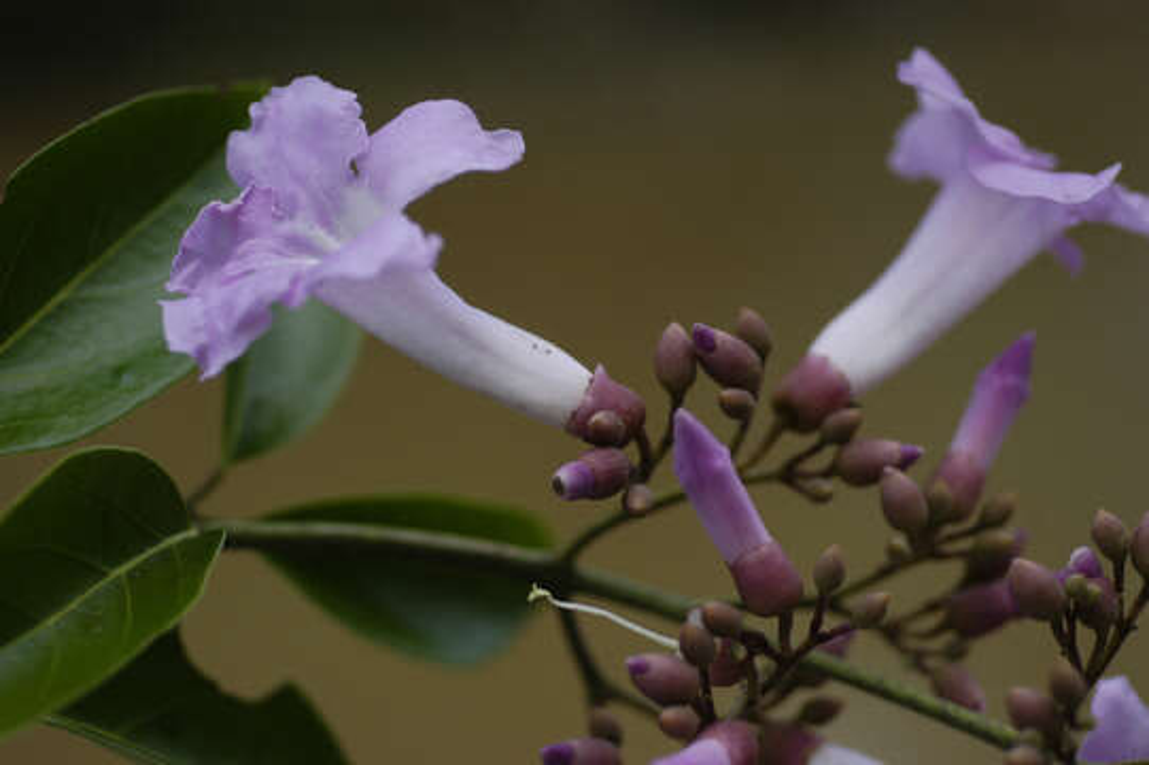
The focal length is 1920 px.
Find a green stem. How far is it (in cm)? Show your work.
Pixel: (585, 583)
Opposite edges: (202, 525), (1018, 736)
Size in the image = √((1018 − 202)² + (736 − 525)²) = 843 px
Actual size ≈ 12.2 cm
Distance = focal length × actual size ÷ size in the image = 1920 × 12.2 ÷ 843 = 27.8 cm
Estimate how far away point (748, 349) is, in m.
0.269
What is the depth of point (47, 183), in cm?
26.8
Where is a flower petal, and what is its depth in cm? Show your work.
Pixel: (234, 277)
Opposite edges: (187, 353), (275, 196)
Size in the image = √((275 − 187)² + (353 − 196)²) = 180 px
Actual size ≈ 2.2 cm
Distance = focal length × actual size ÷ size in the image = 1920 × 2.2 ÷ 180 = 23.5 cm
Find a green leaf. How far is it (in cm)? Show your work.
Pixel: (417, 583)
Opposite edges: (264, 551), (525, 596)
Size in the image = √((525 − 264)² + (596 − 551)²) = 265 px
Actual size ≈ 4.5 cm
Distance = focal length × actual size ÷ size in the image = 1920 × 4.5 ÷ 265 = 32.6 cm
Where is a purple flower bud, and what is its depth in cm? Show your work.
Pixel: (733, 519)
Opposite edges: (676, 413), (782, 610)
Size in the image = √((782 − 676)² + (610 − 413)²) = 224 px
Actual size ≈ 2.9 cm
Distance = focal length × actual size ÷ size in the image = 1920 × 2.9 ÷ 224 = 24.9 cm
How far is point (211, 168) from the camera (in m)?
0.283
